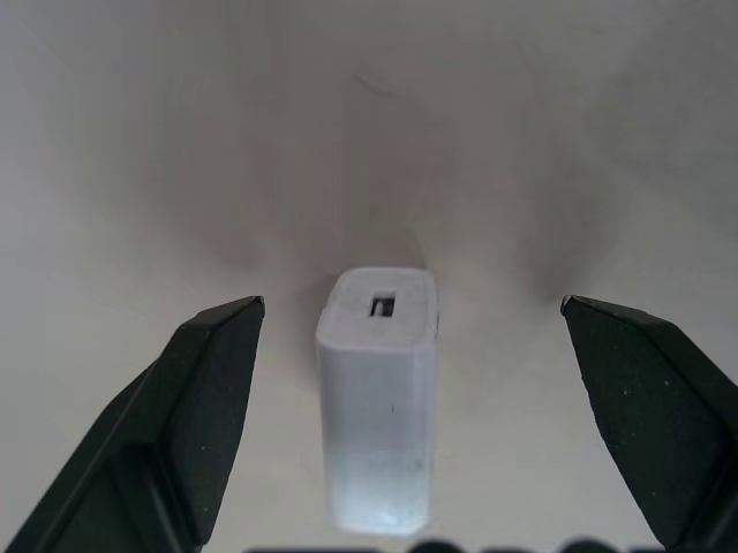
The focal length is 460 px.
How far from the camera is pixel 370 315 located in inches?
3.63

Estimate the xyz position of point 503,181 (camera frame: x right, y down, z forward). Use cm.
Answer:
(2.9, -2.1, 9.9)

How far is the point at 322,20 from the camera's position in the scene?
0.293 feet

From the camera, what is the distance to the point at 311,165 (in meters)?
0.102

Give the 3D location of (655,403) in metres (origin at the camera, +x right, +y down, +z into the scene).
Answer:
(0.044, 0.020, 0.071)

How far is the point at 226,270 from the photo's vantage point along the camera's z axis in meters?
0.114

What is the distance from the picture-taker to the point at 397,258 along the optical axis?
109 mm

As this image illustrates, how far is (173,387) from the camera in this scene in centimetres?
6.4

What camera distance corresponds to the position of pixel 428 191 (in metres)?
0.102

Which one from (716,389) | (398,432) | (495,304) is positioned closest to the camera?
(716,389)

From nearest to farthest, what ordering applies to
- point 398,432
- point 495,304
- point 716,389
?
point 716,389 → point 398,432 → point 495,304

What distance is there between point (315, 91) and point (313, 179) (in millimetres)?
19

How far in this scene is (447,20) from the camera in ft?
0.286

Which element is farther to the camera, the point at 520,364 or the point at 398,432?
the point at 520,364

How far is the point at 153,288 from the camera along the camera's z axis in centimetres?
11.9

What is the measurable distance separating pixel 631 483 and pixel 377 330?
5.2 cm

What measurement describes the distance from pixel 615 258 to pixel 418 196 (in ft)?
0.154

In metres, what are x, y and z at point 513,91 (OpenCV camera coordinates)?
(0.029, -0.037, 0.091)

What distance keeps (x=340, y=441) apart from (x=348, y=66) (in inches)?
2.98

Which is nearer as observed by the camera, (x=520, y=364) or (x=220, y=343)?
(x=220, y=343)

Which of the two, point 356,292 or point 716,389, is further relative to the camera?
point 356,292

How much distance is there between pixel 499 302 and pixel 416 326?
1.28 inches

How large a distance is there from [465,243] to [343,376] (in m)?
0.043
